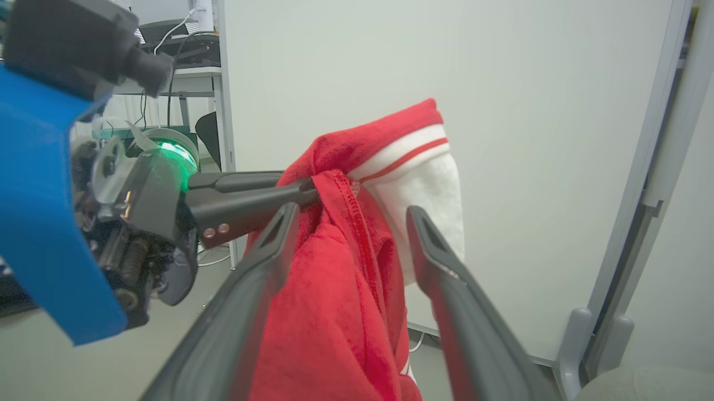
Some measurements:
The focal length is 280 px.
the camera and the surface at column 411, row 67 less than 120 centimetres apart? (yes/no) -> Yes.
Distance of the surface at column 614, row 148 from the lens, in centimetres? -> 49.3 centimetres.
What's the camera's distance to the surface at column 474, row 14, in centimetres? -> Close to 52.1 centimetres.
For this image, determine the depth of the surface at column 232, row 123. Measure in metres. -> I'd say 0.812 metres.
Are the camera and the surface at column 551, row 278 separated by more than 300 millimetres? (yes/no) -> Yes.
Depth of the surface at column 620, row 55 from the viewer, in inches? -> The camera is 17.9 inches from the surface at column 620, row 55.
